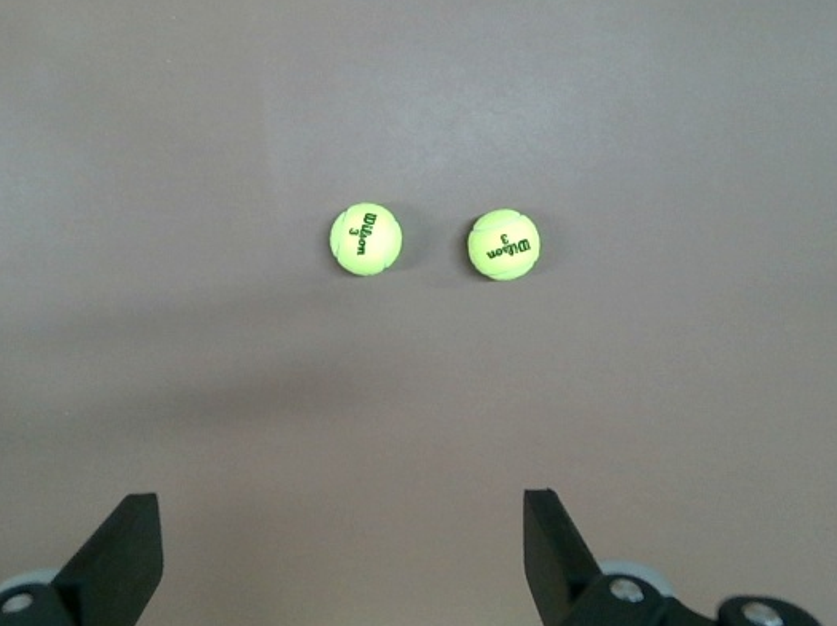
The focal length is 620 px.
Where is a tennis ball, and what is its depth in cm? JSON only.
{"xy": [367, 231], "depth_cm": 56.7}
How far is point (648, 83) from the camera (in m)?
0.61
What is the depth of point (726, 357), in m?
0.65
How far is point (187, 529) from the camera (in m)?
0.67
